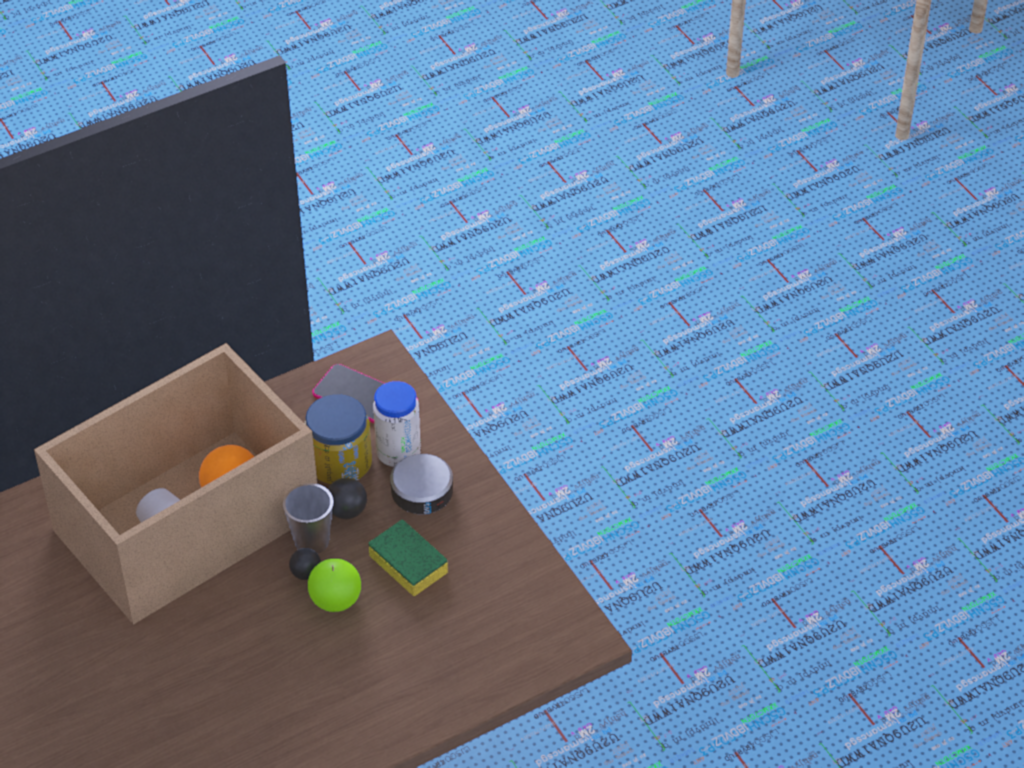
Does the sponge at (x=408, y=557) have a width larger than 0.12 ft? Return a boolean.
True
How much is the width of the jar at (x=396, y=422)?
The jar at (x=396, y=422) is approximately 0.2 ft in width.
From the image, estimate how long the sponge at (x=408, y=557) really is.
The estimated length of the sponge at (x=408, y=557) is 0.3 ft.
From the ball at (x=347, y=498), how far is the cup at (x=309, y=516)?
The real-world distance between the ball at (x=347, y=498) and the cup at (x=309, y=516) is approximately 0.2 ft.
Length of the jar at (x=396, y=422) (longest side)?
The real-world length of the jar at (x=396, y=422) comes to approximately 0.4 ft.
